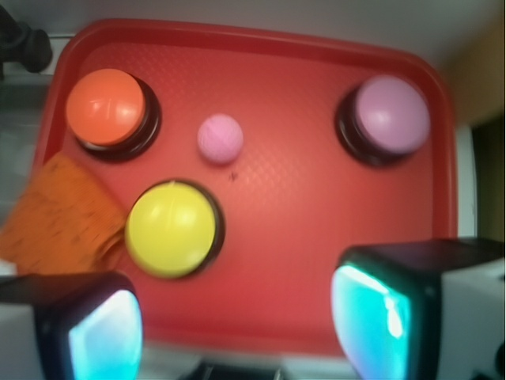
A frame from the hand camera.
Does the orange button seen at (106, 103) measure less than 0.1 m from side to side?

Yes

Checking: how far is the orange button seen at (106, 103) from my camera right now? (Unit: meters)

0.217

